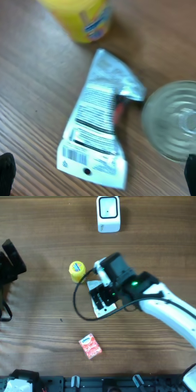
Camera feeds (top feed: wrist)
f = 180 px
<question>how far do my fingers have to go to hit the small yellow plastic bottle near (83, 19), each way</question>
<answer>1.5 centimeters left, 6.9 centimeters up and 8.9 centimeters forward</answer>
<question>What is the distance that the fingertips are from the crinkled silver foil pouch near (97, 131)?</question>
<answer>approximately 7.8 centimeters</answer>
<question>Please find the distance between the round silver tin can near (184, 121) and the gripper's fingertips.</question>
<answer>approximately 10.3 centimeters</answer>
